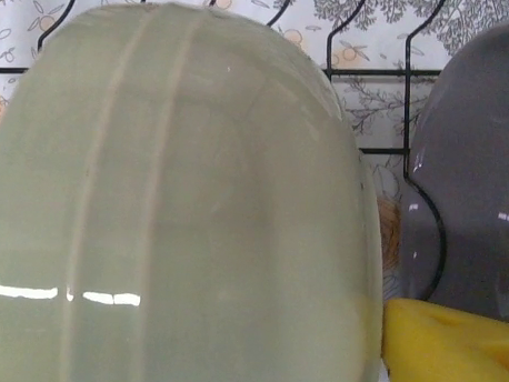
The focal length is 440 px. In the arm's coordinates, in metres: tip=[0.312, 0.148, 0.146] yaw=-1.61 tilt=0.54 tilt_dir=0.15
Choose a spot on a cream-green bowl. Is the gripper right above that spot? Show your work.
Cream-green bowl: pixel (170, 224)
Spot straight below the gripper: (201, 322)
Gap right in the image: about -0.002 m
Gap up in the image: about 0.022 m
Image right, in the arm's axes = (cos(yaw), sin(yaw)) = (cos(-1.61), sin(-1.61)) = (-0.039, -0.999)
Image up, in the arm's axes = (-sin(yaw), cos(yaw)) = (0.999, -0.039)
Move = gap right * image right + gap up * image up = -0.002 * (-0.039, -0.999) + 0.022 * (0.999, -0.039) = (0.022, 0.001) m
Target = tip + move = (0.312, 0.148) + (0.022, 0.001) = (0.334, 0.149) m
Length of the move = sqrt(0.022^2 + 0.001^2) = 0.022 m
Lined up (within 0.02 m)? 0.022 >= 0.02, so no
